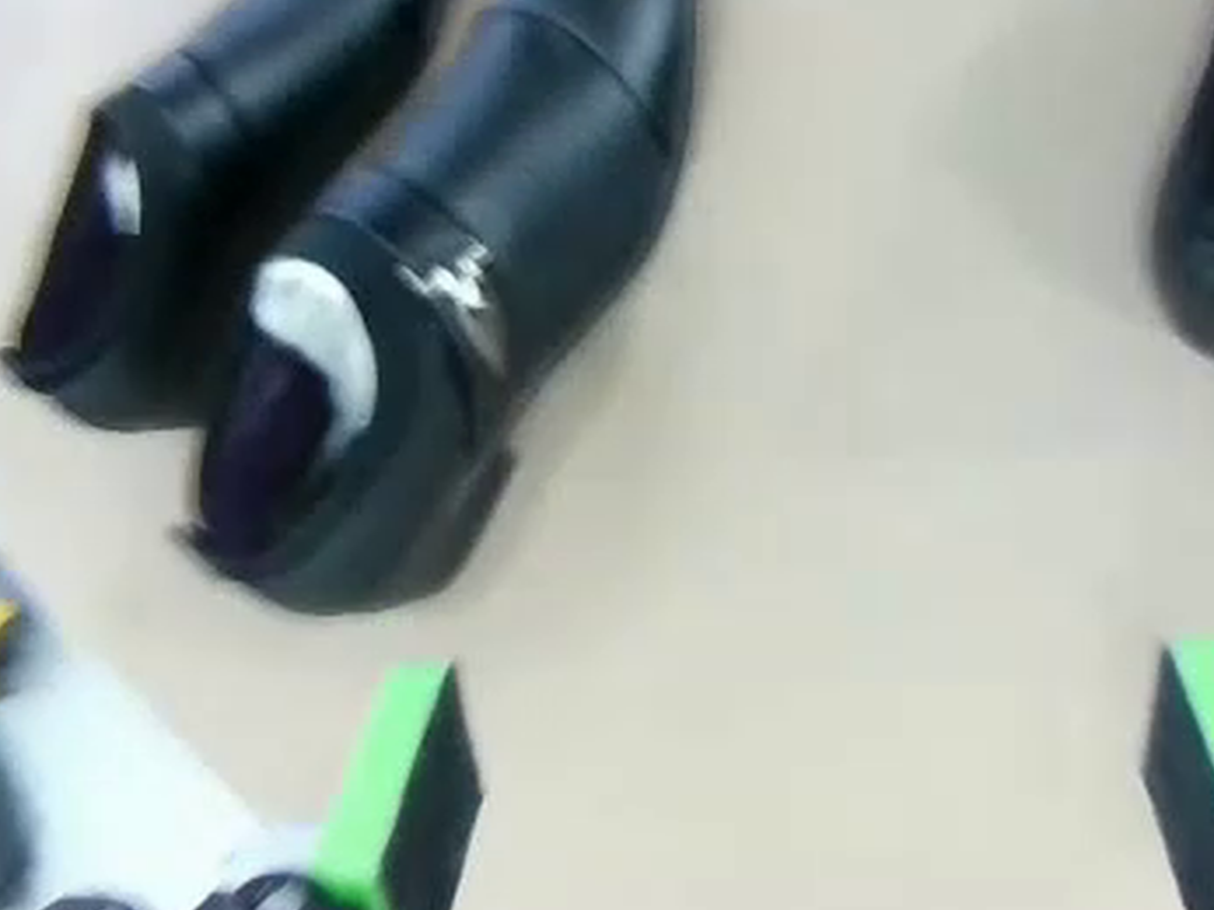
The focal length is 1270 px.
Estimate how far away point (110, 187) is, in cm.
40.1
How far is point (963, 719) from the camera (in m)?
0.372
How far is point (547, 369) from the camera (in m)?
0.434
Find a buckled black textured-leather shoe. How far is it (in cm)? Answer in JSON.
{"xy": [446, 274], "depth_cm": 37.1}
